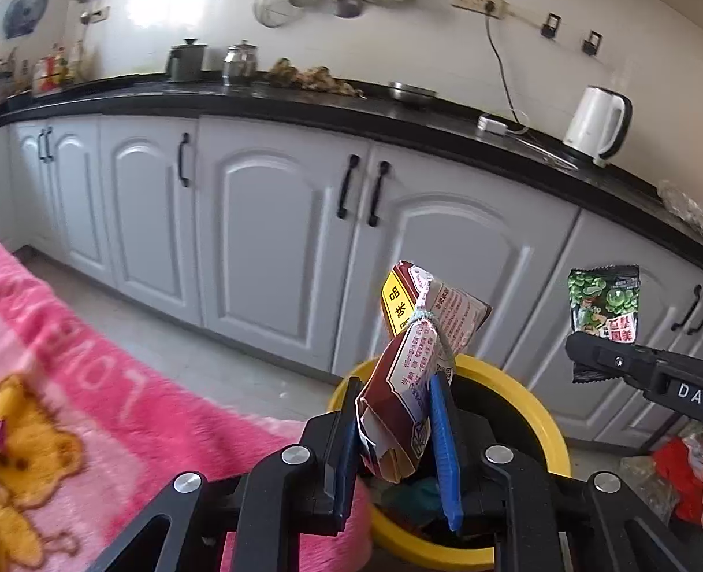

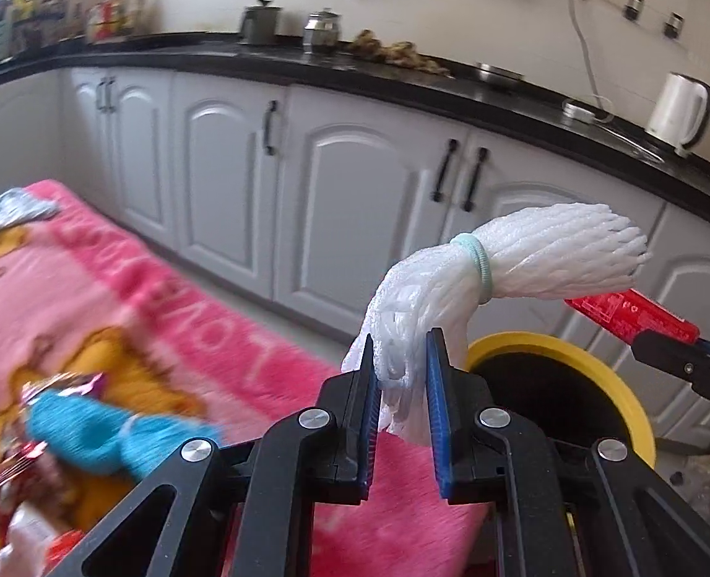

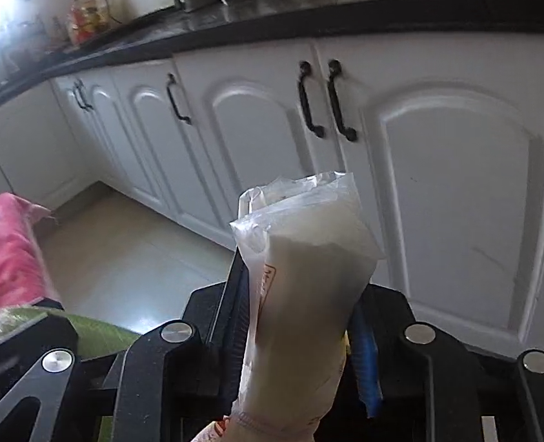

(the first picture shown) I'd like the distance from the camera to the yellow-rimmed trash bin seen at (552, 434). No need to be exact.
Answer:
0.34 m
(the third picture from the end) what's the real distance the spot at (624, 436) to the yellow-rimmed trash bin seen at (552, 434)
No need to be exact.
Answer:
0.76 m
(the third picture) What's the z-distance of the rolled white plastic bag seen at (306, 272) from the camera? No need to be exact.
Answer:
0.10 m
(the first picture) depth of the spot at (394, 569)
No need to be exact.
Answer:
0.34 m
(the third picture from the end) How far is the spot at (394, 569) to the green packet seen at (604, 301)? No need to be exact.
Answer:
0.40 m
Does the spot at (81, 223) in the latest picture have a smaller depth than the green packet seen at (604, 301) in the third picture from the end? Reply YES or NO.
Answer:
NO
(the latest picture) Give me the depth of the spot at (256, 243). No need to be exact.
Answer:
0.10 m
